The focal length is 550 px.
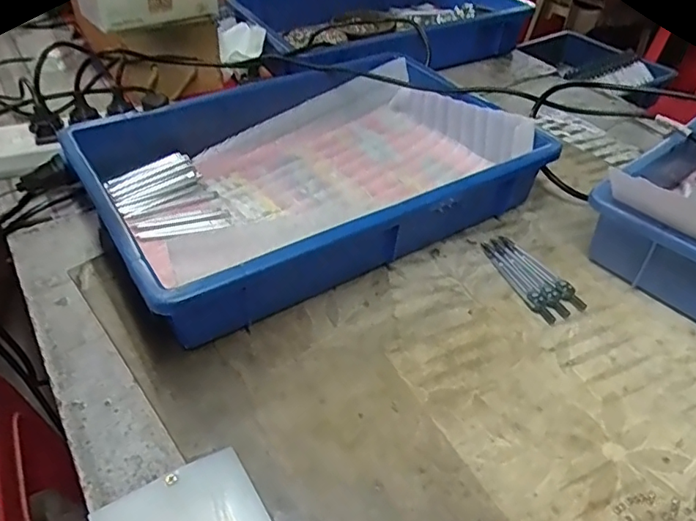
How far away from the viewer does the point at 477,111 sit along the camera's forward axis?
60.4 cm

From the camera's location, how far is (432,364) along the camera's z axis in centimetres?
44.0

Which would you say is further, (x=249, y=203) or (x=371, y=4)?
(x=371, y=4)

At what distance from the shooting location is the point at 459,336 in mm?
462

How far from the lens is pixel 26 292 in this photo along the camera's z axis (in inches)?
18.37

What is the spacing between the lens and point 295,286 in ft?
1.462

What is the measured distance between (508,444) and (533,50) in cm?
95.1

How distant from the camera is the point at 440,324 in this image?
0.470 metres

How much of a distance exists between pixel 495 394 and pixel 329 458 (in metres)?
0.137

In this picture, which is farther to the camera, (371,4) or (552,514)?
(371,4)

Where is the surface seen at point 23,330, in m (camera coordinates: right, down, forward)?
(-0.343, 0.074, 0.578)

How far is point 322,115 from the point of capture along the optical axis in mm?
660

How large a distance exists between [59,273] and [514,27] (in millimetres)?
720

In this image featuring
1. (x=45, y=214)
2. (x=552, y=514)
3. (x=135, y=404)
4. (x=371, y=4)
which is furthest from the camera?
(x=371, y=4)

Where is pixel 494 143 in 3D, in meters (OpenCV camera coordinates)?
(0.160, -0.128, 0.597)

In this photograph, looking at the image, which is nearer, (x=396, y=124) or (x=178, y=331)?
(x=178, y=331)

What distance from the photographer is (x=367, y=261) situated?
483 mm

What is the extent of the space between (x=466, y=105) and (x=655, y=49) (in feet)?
4.856

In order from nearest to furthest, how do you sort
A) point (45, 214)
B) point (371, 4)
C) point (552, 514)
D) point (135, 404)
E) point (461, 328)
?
1. point (552, 514)
2. point (135, 404)
3. point (461, 328)
4. point (45, 214)
5. point (371, 4)

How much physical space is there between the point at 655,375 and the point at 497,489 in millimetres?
175

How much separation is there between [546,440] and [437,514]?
101 millimetres

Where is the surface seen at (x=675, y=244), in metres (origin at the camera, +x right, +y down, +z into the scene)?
(0.268, -0.013, 0.447)

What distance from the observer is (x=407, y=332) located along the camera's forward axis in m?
0.459
